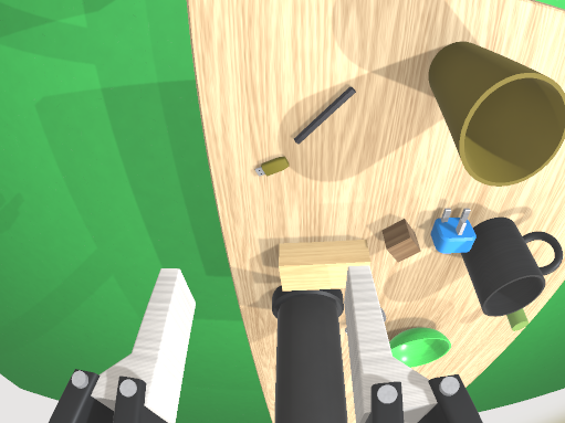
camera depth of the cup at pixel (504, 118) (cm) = 21.7
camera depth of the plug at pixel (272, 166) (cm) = 29.8
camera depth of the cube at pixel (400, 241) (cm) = 33.0
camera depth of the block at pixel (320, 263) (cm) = 34.8
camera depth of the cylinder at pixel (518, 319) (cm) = 40.2
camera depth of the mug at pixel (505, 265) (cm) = 29.8
